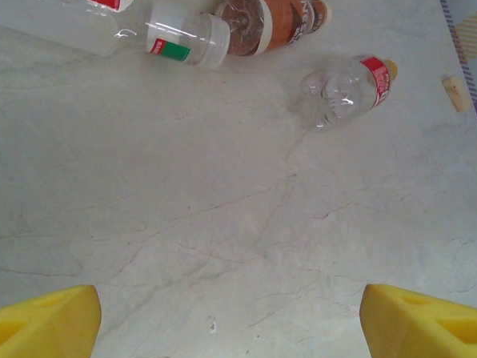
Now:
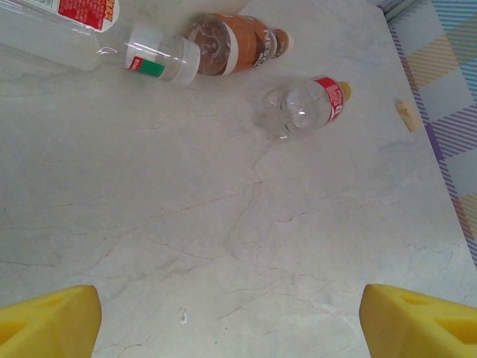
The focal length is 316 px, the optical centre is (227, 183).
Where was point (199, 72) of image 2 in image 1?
[228, 53]
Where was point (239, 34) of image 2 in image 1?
[274, 6]
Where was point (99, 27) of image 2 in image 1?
[116, 6]
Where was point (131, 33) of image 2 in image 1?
[152, 11]
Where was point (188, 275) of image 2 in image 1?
[217, 280]
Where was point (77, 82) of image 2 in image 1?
[94, 69]
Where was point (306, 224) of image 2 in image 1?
[344, 220]
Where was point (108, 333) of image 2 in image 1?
[134, 346]
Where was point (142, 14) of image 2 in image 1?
out of view
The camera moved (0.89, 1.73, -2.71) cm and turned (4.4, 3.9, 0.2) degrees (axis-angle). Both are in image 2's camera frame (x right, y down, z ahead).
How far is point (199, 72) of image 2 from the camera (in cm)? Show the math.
In image 1: (228, 53)
Lens distortion: small
With the camera's turn undone = (228, 53) rotated by (-4.4, -3.9, -0.2) degrees = (206, 80)
Disparity in y = 80 - 72 = 8 px, too small to triangulate
Depth by eye ≈ 32.9 cm
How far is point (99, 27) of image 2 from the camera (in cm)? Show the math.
In image 1: (116, 6)
Lens distortion: small
With the camera's turn undone = (116, 6) rotated by (-4.4, -3.9, -0.2) degrees = (96, 33)
Disparity in y = 33 - 27 = 6 px, too small to triangulate
Depth by eye ≈ 22.3 cm
